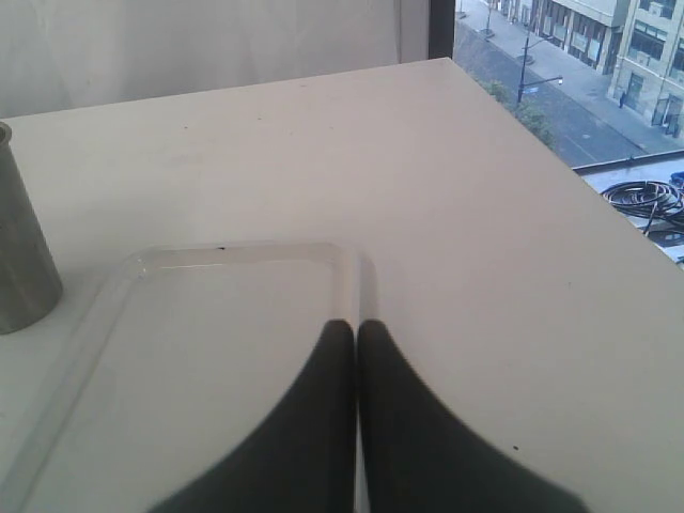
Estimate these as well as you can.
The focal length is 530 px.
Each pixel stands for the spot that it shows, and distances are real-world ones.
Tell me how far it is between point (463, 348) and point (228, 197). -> Estimated: 27.0 centimeters.
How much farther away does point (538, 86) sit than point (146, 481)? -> Approximately 192.2 centimeters.
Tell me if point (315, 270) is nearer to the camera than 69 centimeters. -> yes
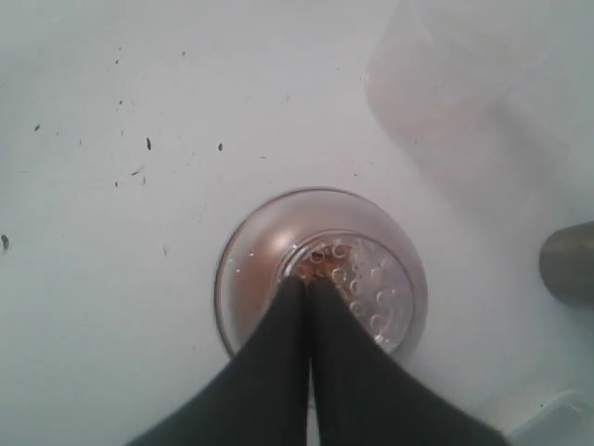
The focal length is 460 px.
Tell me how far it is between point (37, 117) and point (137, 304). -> Estimated: 15.0 centimeters.
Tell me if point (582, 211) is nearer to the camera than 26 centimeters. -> no
